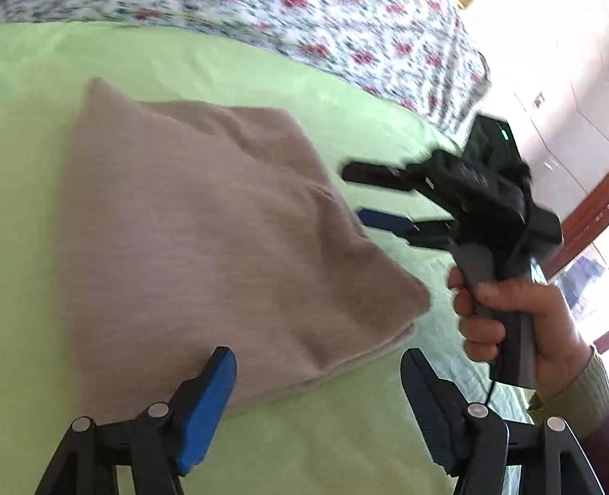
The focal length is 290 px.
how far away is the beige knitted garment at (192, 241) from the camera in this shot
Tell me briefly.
About 16.1 cm from the camera.
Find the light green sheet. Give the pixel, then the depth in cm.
(324, 468), 13.8 cm
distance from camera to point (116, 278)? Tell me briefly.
About 12.3 cm.
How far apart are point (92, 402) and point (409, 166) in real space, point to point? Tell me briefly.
Around 23.3 cm, point to point.
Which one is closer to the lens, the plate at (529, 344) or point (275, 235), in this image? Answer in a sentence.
I can't answer that: there isn't a plate in the photo.
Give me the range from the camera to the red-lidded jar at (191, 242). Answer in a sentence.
I don't see any red-lidded jar in this image.
